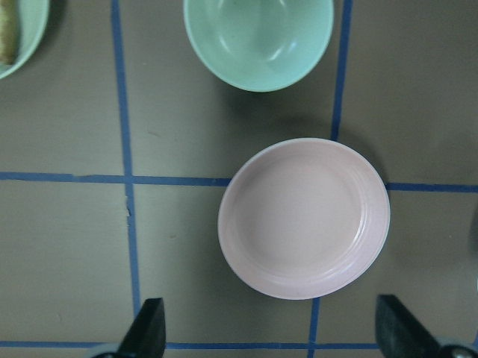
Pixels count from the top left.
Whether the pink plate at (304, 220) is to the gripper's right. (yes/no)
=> Yes.
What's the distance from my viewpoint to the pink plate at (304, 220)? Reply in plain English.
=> The depth is 458 mm.
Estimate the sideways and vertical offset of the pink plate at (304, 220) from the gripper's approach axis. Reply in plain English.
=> Move the gripper 71 mm to the right and 27 mm down.
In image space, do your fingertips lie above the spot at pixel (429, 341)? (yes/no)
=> Yes.
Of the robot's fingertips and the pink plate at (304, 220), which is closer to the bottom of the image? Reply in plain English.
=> The robot's fingertips are nearer the bottom of the image than the pink plate at (304, 220).
